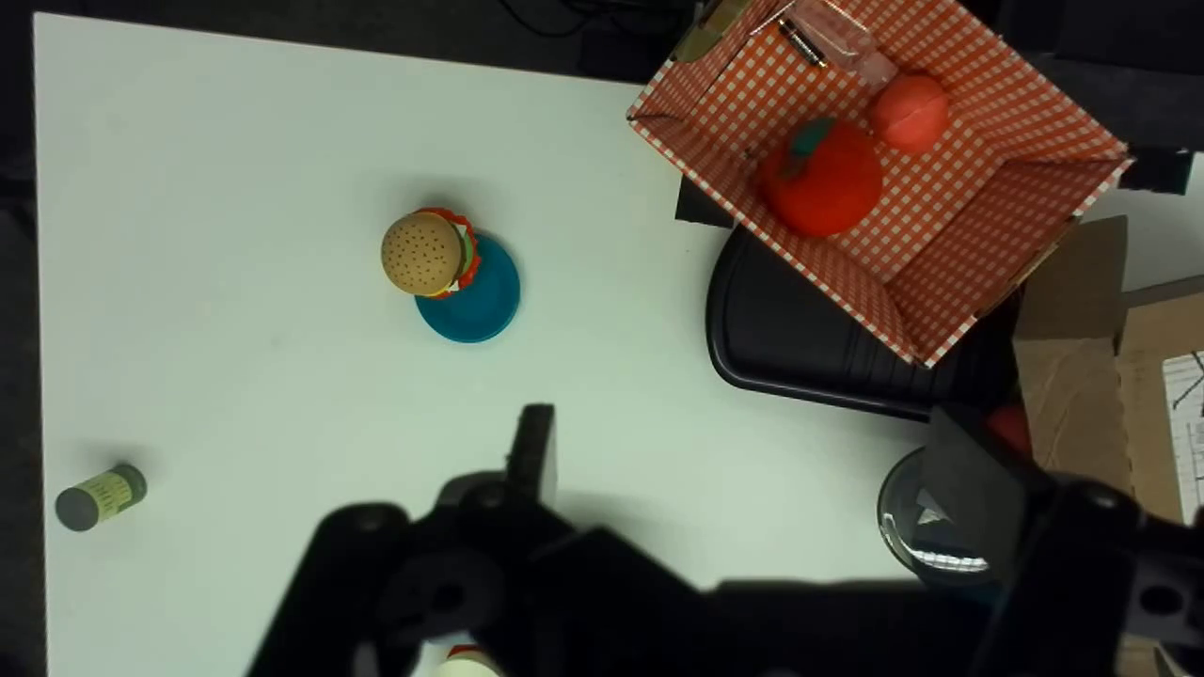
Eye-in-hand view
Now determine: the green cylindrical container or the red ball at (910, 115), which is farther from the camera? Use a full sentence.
Between the green cylindrical container and the red ball at (910, 115), the object deeper in the scene is the green cylindrical container.
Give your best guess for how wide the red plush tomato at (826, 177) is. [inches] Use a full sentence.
To grasp the red plush tomato at (826, 177), the gripper must open about 3.2 inches.
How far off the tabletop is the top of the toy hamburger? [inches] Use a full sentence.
Measured up from the tabletop, the highest point of the toy hamburger is at 2.9 inches.
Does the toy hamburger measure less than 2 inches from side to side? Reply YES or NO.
NO
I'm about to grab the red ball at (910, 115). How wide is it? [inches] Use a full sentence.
The red ball at (910, 115) measures 2.1 inches across.
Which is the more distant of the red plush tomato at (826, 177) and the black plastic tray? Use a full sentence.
Comparing the red plush tomato at (826, 177) with the black plastic tray, the object at greater depth is the black plastic tray.
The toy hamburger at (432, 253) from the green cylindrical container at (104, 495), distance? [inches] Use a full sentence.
The estimated distance from the green cylindrical container at (104, 495) to the toy hamburger at (432, 253) is 16.7 inches.
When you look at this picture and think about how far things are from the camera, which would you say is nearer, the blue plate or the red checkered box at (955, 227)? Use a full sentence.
Of the red checkered box at (955, 227) and the blue plate, the one nearer the lens is the red checkered box.
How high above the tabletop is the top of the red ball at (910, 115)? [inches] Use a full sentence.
The top of the red ball at (910, 115) is 3.5 inches above the tabletop.
